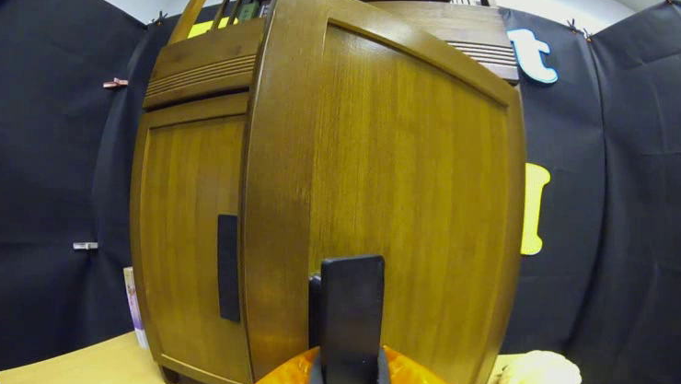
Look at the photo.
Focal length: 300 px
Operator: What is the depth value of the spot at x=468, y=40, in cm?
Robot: 30.1
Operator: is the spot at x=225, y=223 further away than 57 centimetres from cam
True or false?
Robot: false
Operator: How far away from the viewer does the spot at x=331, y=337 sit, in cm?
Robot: 10.9
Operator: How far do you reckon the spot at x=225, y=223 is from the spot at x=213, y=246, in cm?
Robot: 6.6
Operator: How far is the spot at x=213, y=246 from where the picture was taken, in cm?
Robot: 36.3
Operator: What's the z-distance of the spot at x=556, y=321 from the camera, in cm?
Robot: 75.5
